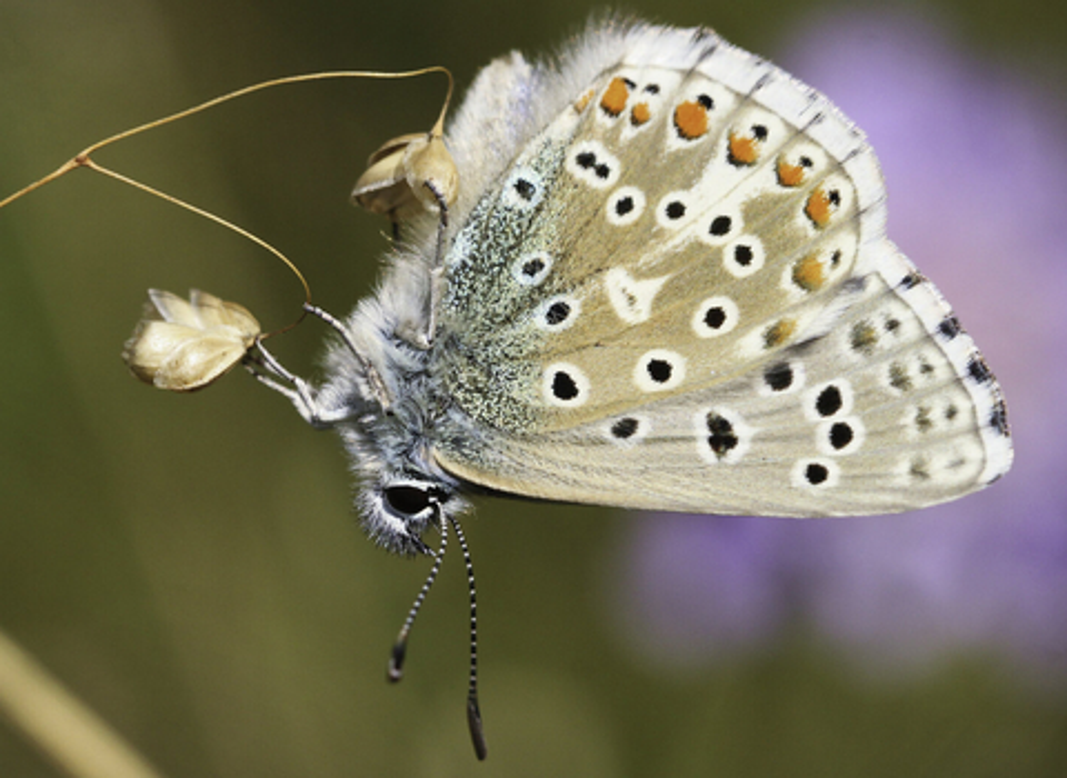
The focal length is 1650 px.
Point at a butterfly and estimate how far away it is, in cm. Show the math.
Position in the image: (650, 307)
Endpoints: (243, 341), (950, 307)
Size in the image = √((950 − 243)² + (341 − 307)²) = 708 px
Physical size ≈ 2.0 cm
Distance = focal length × physical size ÷ size in the image = 1650 × 2.0 ÷ 708 = 4.7 cm
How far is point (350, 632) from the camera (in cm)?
6.7
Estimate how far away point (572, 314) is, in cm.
4.6
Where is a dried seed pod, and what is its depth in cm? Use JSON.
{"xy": [190, 341], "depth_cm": 4.2}
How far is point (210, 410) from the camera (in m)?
0.068
